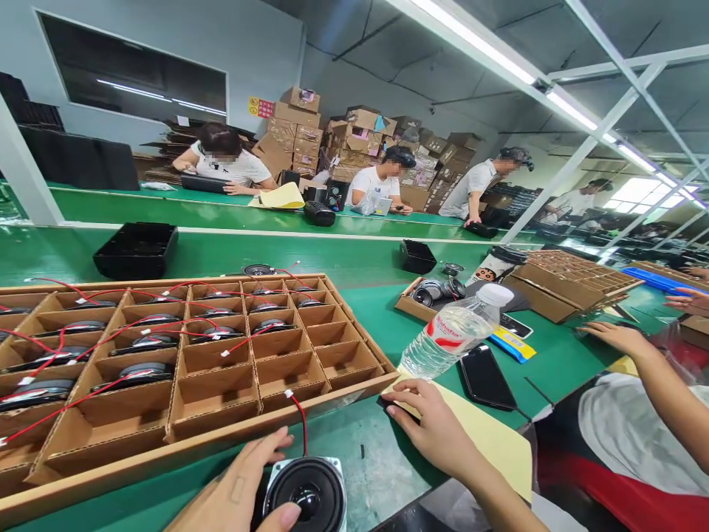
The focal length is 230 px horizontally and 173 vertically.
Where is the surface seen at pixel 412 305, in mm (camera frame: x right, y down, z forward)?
(125, 115, 510)

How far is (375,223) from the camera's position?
5.359 ft

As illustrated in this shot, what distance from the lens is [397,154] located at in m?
1.786

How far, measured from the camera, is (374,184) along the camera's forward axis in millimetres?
2007

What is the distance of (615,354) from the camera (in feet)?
2.055

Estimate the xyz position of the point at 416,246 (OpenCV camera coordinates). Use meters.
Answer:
(0.233, -0.096, 0.886)

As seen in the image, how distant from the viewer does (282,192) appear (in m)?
1.247

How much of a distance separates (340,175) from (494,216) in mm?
2878

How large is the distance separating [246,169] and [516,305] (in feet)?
5.223

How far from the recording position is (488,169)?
2234 mm

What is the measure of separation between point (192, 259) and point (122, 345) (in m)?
0.431

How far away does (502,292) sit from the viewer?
0.901 ft

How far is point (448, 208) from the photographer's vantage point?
2686 mm

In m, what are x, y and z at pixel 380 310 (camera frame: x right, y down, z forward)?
(0.059, 0.137, 0.539)

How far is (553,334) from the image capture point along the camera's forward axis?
629mm

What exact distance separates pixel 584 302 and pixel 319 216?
0.934m

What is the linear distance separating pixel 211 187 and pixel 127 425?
144.9 cm
